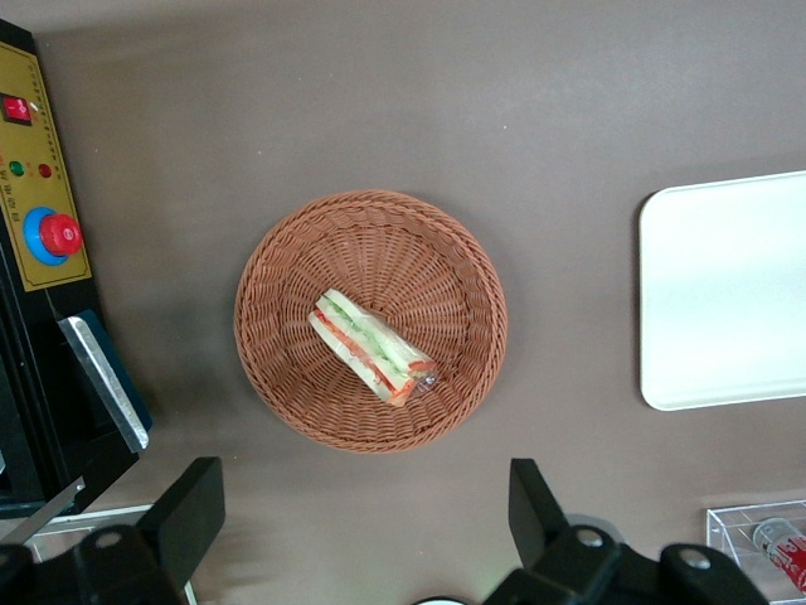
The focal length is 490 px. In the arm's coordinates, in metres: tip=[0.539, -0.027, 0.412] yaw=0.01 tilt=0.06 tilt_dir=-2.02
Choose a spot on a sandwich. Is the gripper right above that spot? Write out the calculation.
Sandwich: pixel (373, 347)
Where the gripper would land: (403, 278)
Offset right in the image: about -0.029 m
Offset up in the image: about -0.058 m
Image right, in the arm's axes = (cos(yaw), sin(yaw)) = (cos(0.01), sin(0.01)) = (1.000, 0.010)
Image up, in the arm's axes = (-sin(yaw), cos(yaw)) = (-0.010, 1.000)
Move = offset right * image right + offset up * image up = -0.029 * (1.000, 0.010) + (-0.058) * (-0.010, 1.000) = (-0.028, -0.058) m
Target = tip + move = (0.539, -0.027) + (-0.028, -0.058) = (0.511, -0.085) m
Distance to move = sqrt((-0.028)^2 + (-0.058)^2) = 0.064 m
Lined up (within 0.02 m)? 0.064 >= 0.02, so no
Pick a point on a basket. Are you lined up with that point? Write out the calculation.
Basket: pixel (278, 271)
Where the gripper would land: (403, 278)
Offset right in the image: about -0.137 m
Offset up in the image: about 0.010 m
Image right, in the arm's axes = (cos(yaw), sin(yaw)) = (cos(0.01), sin(0.01)) = (1.000, 0.010)
Image up, in the arm's axes = (-sin(yaw), cos(yaw)) = (-0.010, 1.000)
Move = offset right * image right + offset up * image up = -0.137 * (1.000, 0.010) + 0.010 * (-0.010, 1.000) = (-0.137, 0.009) m
Target = tip + move = (0.539, -0.027) + (-0.137, 0.009) = (0.402, -0.018) m
Distance to move = sqrt((-0.137)^2 + 0.009^2) = 0.137 m
Lined up (within 0.02 m)? 0.137 >= 0.02, so no
